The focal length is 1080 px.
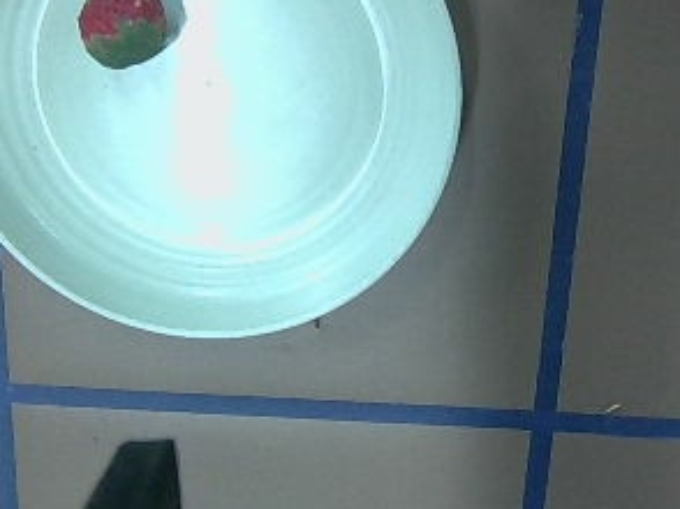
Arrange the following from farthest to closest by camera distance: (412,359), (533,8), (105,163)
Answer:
1. (412,359)
2. (105,163)
3. (533,8)

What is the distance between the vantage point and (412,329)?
464 mm

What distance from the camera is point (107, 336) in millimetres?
476

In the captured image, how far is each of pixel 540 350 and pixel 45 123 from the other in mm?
224

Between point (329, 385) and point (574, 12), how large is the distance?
190 mm

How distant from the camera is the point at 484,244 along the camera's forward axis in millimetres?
447

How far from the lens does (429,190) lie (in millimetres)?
415

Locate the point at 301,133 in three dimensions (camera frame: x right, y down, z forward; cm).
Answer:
(-1.5, -4.8, 42.8)

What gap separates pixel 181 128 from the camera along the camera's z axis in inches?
17.02

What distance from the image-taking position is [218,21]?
1.365 feet

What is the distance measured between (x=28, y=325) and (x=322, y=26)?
0.184m

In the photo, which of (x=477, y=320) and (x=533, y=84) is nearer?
(x=533, y=84)

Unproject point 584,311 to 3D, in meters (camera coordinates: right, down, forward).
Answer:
(0.104, 0.024, 0.455)

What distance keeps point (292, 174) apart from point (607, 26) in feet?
0.449

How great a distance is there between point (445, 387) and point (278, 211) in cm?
10.9

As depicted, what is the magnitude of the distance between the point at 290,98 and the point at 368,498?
0.190 m

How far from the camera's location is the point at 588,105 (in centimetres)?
42.2

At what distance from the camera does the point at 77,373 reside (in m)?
0.484

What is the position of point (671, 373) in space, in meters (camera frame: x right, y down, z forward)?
(0.144, 0.052, 0.463)

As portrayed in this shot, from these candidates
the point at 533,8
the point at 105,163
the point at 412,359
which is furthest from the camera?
the point at 412,359

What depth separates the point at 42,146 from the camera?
436 millimetres

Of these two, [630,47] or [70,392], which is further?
[70,392]

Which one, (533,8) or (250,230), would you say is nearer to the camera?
(533,8)
